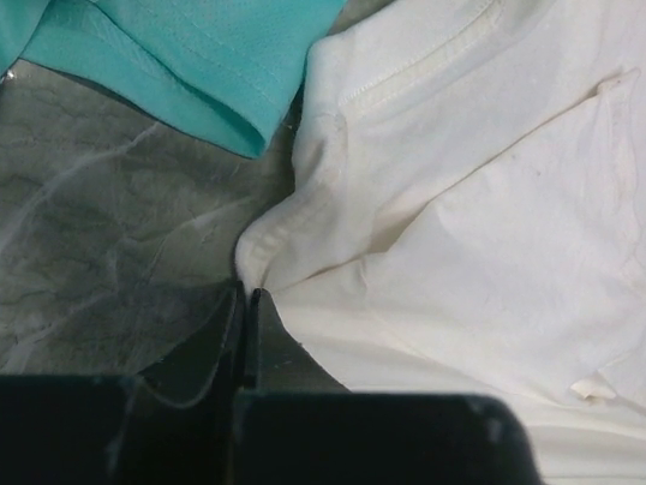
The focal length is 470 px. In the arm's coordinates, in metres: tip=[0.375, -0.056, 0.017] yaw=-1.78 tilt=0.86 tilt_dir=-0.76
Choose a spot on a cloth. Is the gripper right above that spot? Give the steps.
Cloth: pixel (459, 245)
Spot straight below the gripper: (244, 295)
Offset right in the image ≈ 0.098 m
Offset up in the image ≈ 0.009 m
Image right, in the arm's axes = (cos(yaw), sin(yaw)) = (cos(-1.78), sin(-1.78)) = (-0.208, -0.978)
Image up, in the arm's axes = (-sin(yaw), cos(yaw)) = (0.978, -0.208)
Move = offset right × image right + offset up × image up = 0.098 × (-0.208, -0.978) + 0.009 × (0.978, -0.208) = (-0.012, -0.098) m
Goal = tip + move = (0.375, -0.056) + (-0.012, -0.098) = (0.363, -0.154) m
Distance to move = √((-0.012)² + (-0.098)²) = 0.099 m
Lined up (within 0.02 m)? 0.099 ≥ 0.02, so no
